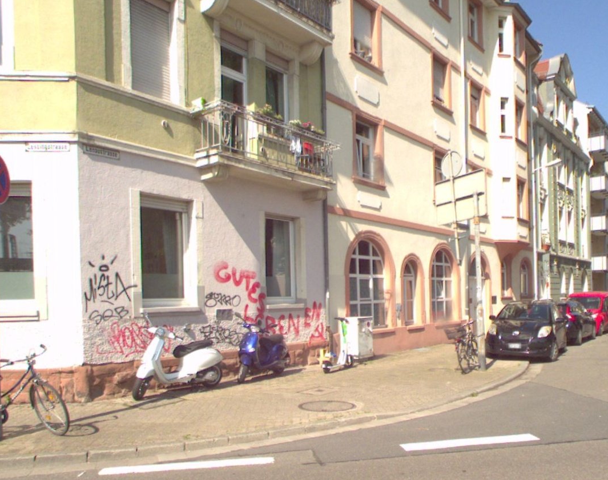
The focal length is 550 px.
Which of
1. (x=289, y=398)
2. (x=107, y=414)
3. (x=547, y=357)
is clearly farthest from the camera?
(x=547, y=357)

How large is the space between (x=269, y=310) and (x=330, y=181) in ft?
10.9

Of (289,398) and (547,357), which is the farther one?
(547,357)

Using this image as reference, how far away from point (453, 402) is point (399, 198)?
30.4ft

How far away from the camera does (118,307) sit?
9.37 m

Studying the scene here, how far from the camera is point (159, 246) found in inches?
489

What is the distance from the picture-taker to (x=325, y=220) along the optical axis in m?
13.9

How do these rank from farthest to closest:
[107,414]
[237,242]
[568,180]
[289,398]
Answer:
[568,180] → [237,242] → [289,398] → [107,414]

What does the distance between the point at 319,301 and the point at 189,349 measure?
4665 millimetres

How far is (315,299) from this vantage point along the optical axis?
44.1 ft

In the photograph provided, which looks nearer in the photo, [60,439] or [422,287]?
[60,439]

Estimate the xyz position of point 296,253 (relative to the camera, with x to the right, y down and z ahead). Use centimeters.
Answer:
(-16, 34, 1332)

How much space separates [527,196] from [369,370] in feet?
51.6

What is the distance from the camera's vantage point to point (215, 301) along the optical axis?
11.1 metres

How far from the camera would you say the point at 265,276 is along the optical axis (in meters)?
12.2

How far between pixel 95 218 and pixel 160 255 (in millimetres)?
3172

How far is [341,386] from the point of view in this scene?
9.95m

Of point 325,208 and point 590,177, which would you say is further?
point 590,177

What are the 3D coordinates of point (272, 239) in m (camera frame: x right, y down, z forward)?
(-0.83, 0.02, 15.09)

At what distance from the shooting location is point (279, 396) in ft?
29.4

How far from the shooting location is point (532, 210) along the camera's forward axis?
27218 mm

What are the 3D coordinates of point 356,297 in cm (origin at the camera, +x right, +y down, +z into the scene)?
(147, 157, 1514)

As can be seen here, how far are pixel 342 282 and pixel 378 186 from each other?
3.29m
